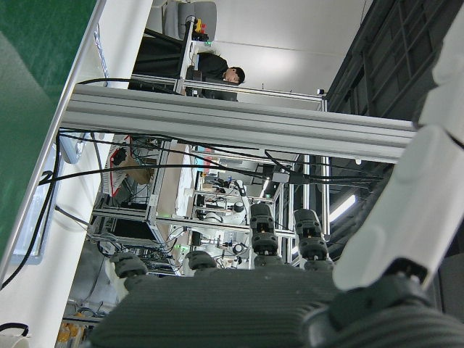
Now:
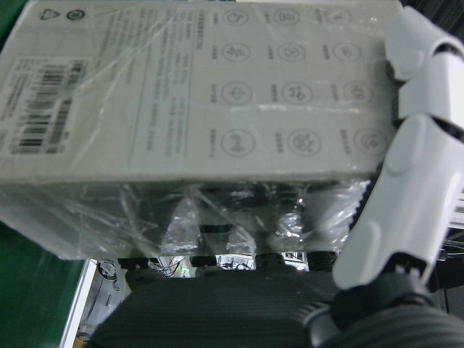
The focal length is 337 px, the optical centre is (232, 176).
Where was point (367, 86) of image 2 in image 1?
out of view
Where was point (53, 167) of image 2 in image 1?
out of view
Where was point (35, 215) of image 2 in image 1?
out of view
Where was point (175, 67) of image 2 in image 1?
out of view
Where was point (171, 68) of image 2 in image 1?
out of view
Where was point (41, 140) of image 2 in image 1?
out of view
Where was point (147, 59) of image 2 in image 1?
out of view
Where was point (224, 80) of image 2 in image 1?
out of view
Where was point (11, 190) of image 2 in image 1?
out of view
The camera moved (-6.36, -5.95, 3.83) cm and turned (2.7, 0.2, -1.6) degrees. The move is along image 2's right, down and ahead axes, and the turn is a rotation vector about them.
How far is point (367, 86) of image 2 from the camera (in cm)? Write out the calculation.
In image 1: out of view, so can't triangulate
Estimated depth ≈ 16.9 cm
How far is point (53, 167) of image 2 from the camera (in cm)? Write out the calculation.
In image 1: out of view, so can't triangulate
Estimated depth ≈ 14.7 cm
